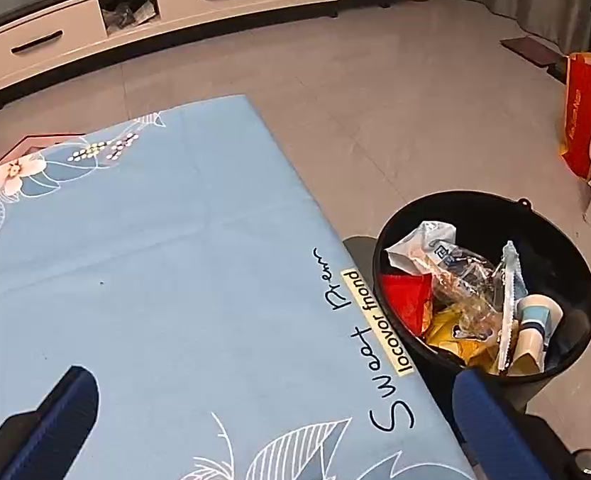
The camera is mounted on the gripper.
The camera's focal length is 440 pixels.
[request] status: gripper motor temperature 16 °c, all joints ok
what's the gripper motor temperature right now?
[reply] the gripper motor is at 16 °c.
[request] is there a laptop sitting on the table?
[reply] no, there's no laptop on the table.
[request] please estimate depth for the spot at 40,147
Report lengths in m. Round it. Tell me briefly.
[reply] Approximately 1.3 m.
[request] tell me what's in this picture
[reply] a gripper is over a table with a light blue flower-print cover, next to a black bin with wrappers and a paper cup in it, on a tiled floor.
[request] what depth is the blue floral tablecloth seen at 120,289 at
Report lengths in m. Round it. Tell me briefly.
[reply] Close to 0.4 m.
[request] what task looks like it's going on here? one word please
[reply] cleaning
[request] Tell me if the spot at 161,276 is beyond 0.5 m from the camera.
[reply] No.
